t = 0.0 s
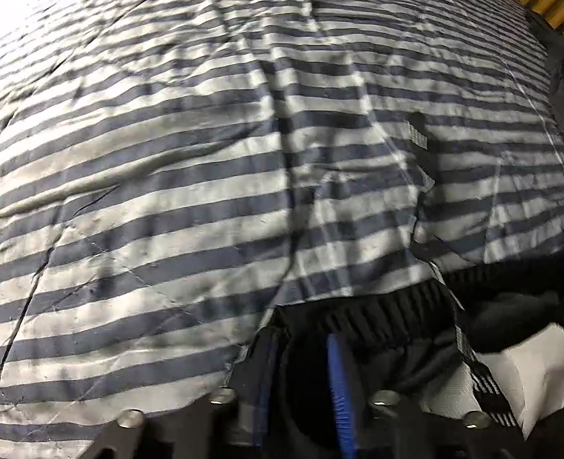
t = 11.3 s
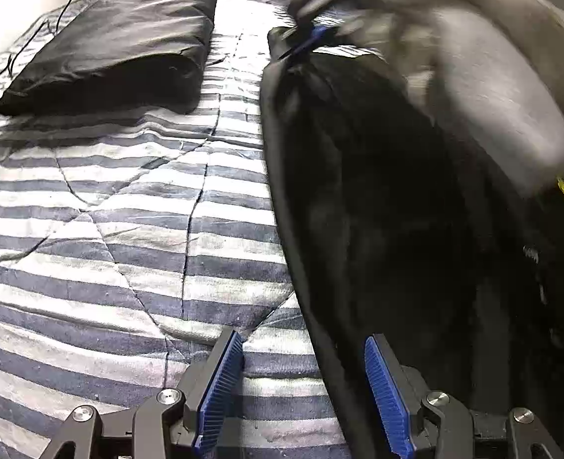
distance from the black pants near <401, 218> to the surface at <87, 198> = 7.6 inches
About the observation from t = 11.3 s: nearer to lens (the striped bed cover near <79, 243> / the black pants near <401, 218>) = the striped bed cover
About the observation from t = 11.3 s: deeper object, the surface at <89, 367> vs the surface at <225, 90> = the surface at <225, 90>
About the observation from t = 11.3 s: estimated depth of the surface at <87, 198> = 6.2 inches
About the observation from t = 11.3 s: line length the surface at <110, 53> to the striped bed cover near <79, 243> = 6.5 inches
